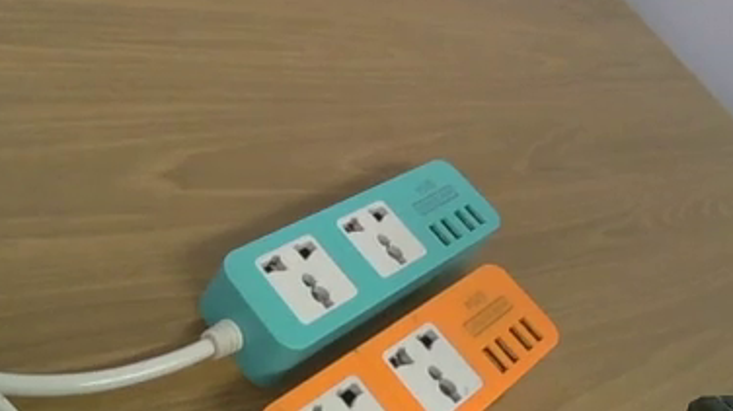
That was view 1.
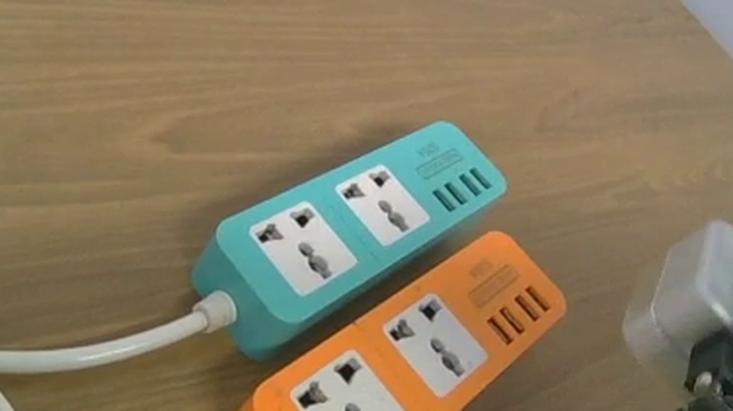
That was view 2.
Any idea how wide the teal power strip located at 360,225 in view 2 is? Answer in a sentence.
I'd say 0.050m.
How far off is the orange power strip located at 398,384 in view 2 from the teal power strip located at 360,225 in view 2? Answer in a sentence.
It comes to 0.070m.
